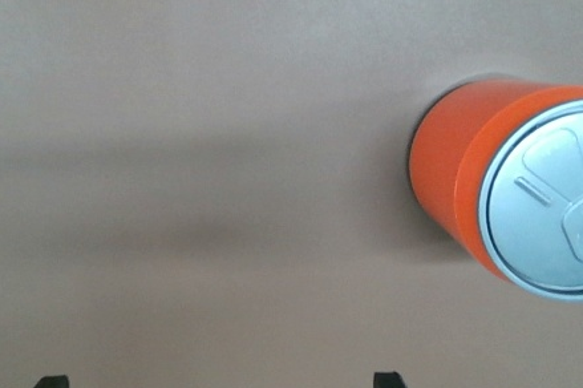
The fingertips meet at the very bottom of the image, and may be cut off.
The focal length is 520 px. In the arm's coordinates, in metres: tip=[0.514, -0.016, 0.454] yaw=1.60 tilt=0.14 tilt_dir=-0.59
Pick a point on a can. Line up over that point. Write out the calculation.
Can: at (531, 198)
Spot straight below the gripper: (275, 155)
Offset right in the picture ≈ 0.209 m
Offset up in the picture ≈ -0.003 m
Picture right, in the arm's axes = (cos(yaw), sin(yaw)) = (cos(1.60), sin(1.60)) = (-0.029, 1.000)
Picture up, in the arm's axes = (-sin(yaw), cos(yaw)) = (-1.000, -0.029)
Move = offset right × picture right + offset up × picture up = 0.209 × (-0.029, 1.000) + (-0.003) × (-1.000, -0.029) = (-0.003, 0.209) m
Target = tip + move = (0.514, -0.016) + (-0.003, 0.209) = (0.511, 0.193) m
Length of the move = √((-0.003)² + 0.209²) = 0.209 m
Lined up to begin with (within 0.02 m)? 0.209 ≥ 0.02, so no
